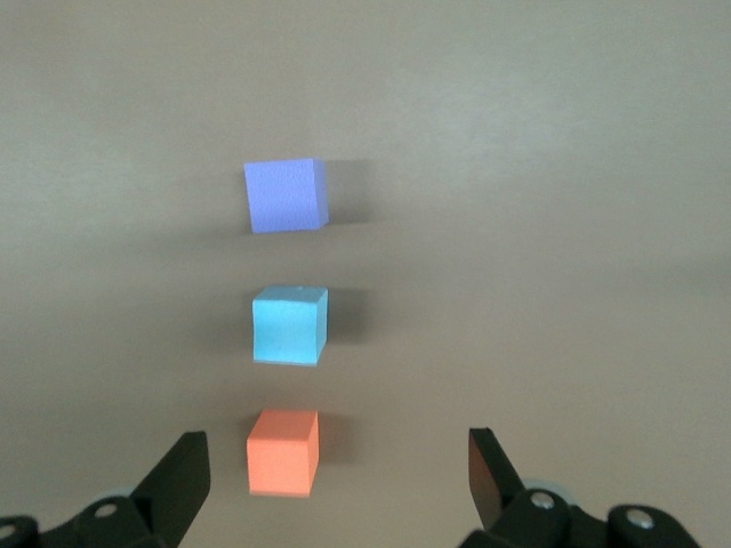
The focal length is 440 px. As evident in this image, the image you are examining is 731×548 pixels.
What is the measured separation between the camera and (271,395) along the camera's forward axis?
19.22 inches

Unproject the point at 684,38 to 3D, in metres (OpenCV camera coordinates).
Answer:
(0.277, -0.208, 0.383)

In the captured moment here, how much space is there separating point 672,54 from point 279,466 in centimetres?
53.0

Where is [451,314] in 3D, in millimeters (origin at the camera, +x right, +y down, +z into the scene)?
(86, 40, 454)

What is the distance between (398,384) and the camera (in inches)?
18.74

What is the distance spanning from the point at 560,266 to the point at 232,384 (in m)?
0.37

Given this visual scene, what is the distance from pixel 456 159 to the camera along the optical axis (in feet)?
1.37

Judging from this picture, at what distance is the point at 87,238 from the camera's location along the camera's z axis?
45.8cm

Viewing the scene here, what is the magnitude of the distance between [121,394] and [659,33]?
648 millimetres

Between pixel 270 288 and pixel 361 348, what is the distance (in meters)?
0.12

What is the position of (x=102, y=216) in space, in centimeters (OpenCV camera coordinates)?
(-27.4, -6.1, 45.1)

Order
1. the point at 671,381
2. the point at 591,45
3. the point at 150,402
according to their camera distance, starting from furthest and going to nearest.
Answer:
1. the point at 150,402
2. the point at 671,381
3. the point at 591,45

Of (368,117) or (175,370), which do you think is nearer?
(368,117)

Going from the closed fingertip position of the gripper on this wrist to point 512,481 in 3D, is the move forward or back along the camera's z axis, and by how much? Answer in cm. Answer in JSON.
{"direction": "back", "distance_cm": 4.9}

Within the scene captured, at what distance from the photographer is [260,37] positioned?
1.322 feet

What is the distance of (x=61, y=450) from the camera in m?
0.52

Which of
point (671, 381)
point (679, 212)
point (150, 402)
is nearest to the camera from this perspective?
point (679, 212)

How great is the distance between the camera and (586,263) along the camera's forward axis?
0.43 metres

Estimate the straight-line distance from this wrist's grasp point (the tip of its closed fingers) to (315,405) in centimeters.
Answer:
33.8

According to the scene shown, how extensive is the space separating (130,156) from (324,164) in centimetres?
19.4

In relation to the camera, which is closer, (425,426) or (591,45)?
(591,45)

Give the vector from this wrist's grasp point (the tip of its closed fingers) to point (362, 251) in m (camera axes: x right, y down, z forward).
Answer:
(0.005, -0.084, 0.281)

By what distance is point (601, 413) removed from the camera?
470mm

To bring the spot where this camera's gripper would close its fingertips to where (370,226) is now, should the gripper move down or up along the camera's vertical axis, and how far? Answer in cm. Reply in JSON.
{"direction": "up", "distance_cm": 10.8}

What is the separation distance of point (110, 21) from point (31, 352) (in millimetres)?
362

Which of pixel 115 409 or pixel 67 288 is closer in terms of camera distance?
pixel 67 288

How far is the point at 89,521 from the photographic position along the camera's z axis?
0.326 ft
